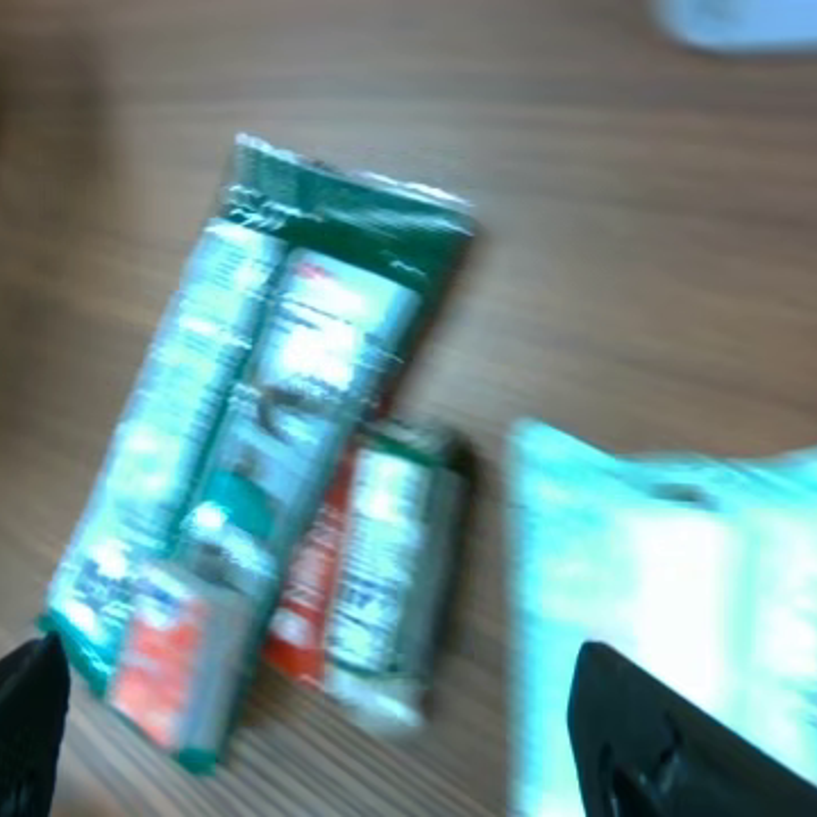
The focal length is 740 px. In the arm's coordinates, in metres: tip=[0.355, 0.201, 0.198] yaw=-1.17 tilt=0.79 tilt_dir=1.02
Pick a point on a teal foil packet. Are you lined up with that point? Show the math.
Teal foil packet: at (711, 563)
Spot straight below the gripper: (533, 616)
Gap right in the picture ≈ 0.040 m
Gap up in the picture ≈ 0.013 m
Picture right, in the arm's axes = (cos(yaw), sin(yaw)) = (cos(-1.17), sin(-1.17)) = (0.390, -0.921)
Picture up, in the arm's axes = (-sin(yaw), cos(yaw)) = (0.921, 0.390)
Move = gap right * picture right + gap up * picture up = 0.040 * (0.390, -0.921) + 0.013 * (0.921, 0.390) = (0.028, -0.032) m
New position = tip + move = (0.355, 0.201) + (0.028, -0.032) = (0.383, 0.169) m
Distance to move = sqrt(0.028^2 + (-0.032)^2) = 0.043 m
Lined up (within 0.02 m)? 0.043 >= 0.02, so no
